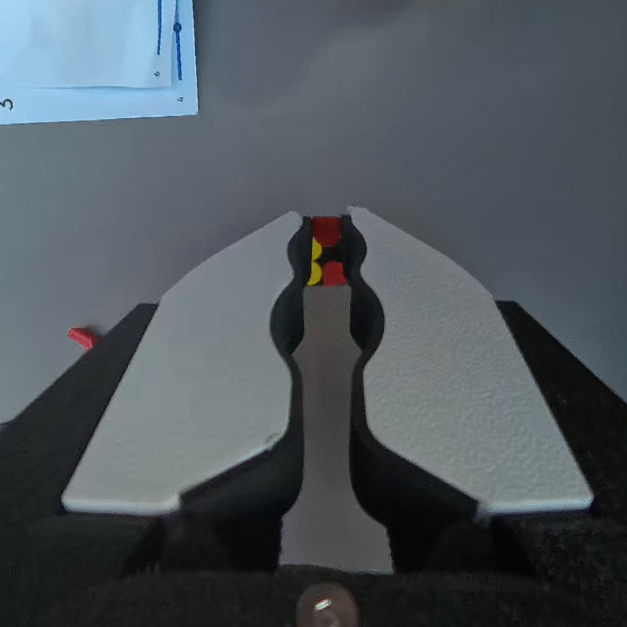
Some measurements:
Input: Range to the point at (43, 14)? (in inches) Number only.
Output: 7.2
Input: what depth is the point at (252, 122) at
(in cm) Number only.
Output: 18.8
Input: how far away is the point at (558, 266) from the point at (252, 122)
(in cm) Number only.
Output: 11.9
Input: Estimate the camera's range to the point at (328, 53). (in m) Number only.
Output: 0.186
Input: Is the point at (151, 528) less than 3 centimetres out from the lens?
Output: nope
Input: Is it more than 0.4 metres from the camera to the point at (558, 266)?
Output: nope
